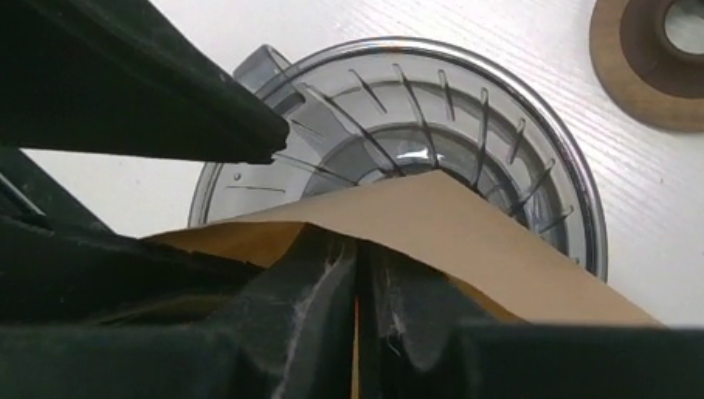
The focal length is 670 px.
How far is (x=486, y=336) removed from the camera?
0.039 metres

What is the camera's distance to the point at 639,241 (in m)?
0.341

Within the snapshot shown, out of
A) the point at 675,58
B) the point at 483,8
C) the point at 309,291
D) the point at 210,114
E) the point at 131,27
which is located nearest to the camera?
the point at 309,291

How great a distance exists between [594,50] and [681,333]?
33.8 cm

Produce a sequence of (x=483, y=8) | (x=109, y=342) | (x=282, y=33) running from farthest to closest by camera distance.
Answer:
1. (x=282, y=33)
2. (x=483, y=8)
3. (x=109, y=342)

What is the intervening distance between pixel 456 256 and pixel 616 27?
0.274m

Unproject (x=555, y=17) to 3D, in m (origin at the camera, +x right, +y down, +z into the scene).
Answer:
(0.112, -0.100, 0.357)

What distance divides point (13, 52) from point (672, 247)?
1.029 feet

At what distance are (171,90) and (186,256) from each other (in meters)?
0.035

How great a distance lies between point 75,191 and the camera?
0.444m

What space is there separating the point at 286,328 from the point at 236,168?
109 mm

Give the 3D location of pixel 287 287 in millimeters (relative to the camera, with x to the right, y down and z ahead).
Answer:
(-9, 12, 94)

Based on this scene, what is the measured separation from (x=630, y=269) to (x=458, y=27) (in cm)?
15.9

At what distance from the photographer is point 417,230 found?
119mm

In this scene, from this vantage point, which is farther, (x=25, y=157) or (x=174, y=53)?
(x=25, y=157)

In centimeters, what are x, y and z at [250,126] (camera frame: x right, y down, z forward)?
(-2.4, -1.7, 15.6)

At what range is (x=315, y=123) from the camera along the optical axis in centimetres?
18.6

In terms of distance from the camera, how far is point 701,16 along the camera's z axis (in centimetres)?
32.9

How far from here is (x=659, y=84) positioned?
32.7 centimetres

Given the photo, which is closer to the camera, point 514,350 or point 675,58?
point 514,350

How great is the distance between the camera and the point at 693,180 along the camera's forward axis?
334 millimetres

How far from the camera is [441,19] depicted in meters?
0.376

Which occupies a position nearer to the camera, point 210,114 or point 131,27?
point 131,27
